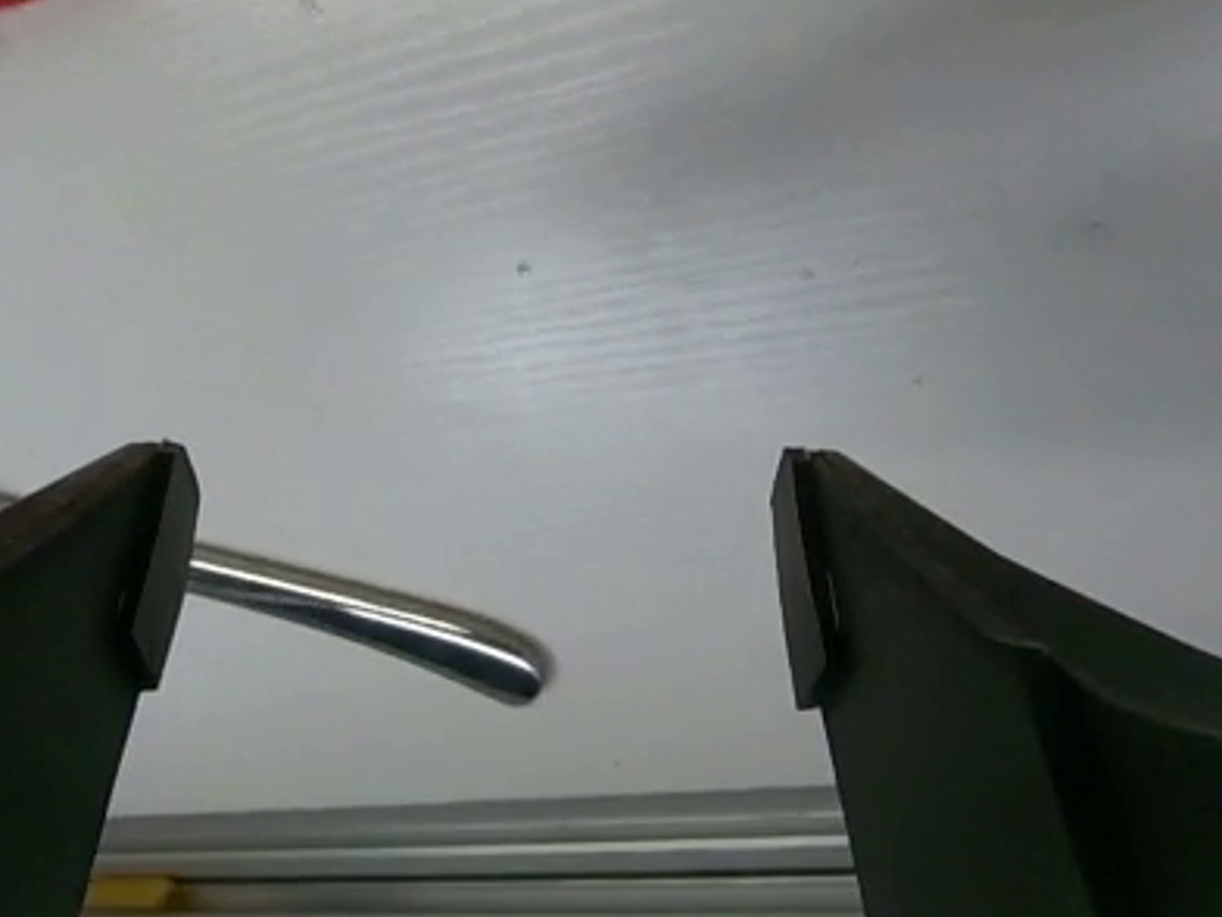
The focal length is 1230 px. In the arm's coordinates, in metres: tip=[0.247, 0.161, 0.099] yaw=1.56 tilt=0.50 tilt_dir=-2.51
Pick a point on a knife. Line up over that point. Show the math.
Knife: pixel (282, 600)
Going straight down, the gripper lands at: (649, 220)
Error right in the image ≈ -0.085 m
Error up in the image ≈ -0.108 m
Image right, in the arm's axes = (cos(yaw), sin(yaw)) = (cos(1.56), sin(1.56)) = (0.011, 1.000)
Image up, in the arm's axes = (-sin(yaw), cos(yaw)) = (-1.000, 0.011)
Move = error right × image right + error up × image up = -0.085 × (0.011, 1.000) + (-0.108) × (-1.000, 0.011) = (0.107, -0.086) m
Target = tip + move = (0.247, 0.161) + (0.107, -0.086) = (0.354, 0.075) m
Length of the move = √(0.107² + (-0.086)²) = 0.137 m
Lined up already (within 0.02 m)? 0.137 ≥ 0.02, so no
